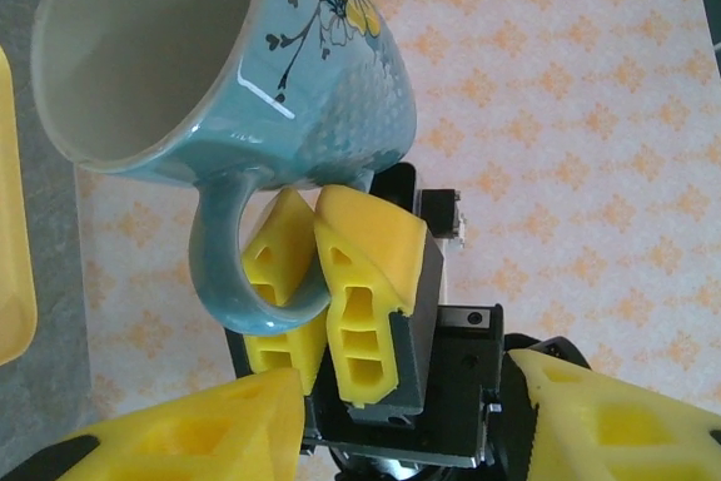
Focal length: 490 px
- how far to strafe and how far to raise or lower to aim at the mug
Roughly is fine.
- 6 cm to the left, then 4 cm up
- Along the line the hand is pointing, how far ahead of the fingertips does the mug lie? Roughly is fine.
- 10 cm
